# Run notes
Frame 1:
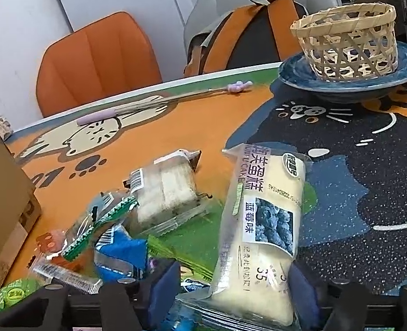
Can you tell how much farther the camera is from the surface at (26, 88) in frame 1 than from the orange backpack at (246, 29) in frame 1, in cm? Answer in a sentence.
That's about 34.6 centimeters.

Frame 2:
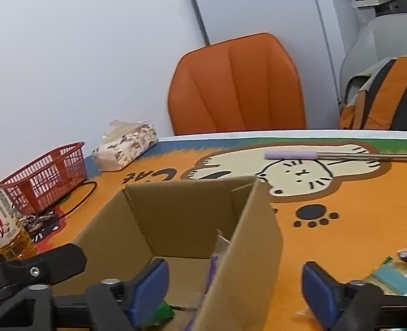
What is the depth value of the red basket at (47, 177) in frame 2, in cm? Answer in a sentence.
Its depth is about 66.6 centimeters.

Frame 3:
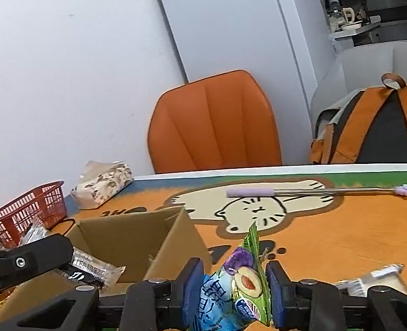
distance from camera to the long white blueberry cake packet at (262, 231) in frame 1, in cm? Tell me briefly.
13.3 centimeters from the camera.

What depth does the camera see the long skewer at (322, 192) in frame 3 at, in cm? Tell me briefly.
Depth: 47.3 centimeters.

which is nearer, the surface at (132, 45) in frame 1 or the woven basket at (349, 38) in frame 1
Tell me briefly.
Going with the woven basket at (349, 38) in frame 1.

